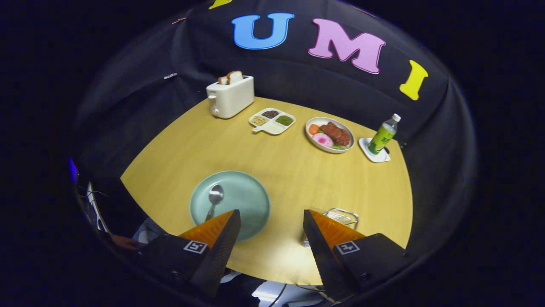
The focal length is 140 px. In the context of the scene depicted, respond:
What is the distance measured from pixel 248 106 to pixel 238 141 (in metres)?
0.304

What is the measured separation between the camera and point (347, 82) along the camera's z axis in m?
0.513

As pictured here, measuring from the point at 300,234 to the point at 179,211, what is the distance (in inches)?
12.85

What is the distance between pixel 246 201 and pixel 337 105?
2.232 ft

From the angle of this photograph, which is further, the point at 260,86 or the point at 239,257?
the point at 260,86

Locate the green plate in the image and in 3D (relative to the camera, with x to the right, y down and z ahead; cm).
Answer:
(249, 198), at (-6.8, 11.3, 33.3)

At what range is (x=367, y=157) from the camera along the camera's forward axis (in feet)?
1.513

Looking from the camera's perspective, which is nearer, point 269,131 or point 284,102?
point 269,131

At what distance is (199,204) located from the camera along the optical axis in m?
0.299

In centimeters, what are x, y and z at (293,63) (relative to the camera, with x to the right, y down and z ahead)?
(8.4, -53.8, 52.5)

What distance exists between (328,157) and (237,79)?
0.531 meters

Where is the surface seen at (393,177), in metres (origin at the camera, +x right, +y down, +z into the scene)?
(0.458, 0.081, 0.398)

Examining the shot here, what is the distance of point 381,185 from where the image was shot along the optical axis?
0.375 m

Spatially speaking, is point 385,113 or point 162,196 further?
point 385,113

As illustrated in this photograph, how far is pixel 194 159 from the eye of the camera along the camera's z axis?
41.0 cm

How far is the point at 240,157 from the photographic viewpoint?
428 millimetres

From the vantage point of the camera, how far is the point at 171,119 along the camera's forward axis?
874 mm

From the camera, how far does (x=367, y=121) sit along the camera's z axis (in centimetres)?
64.5
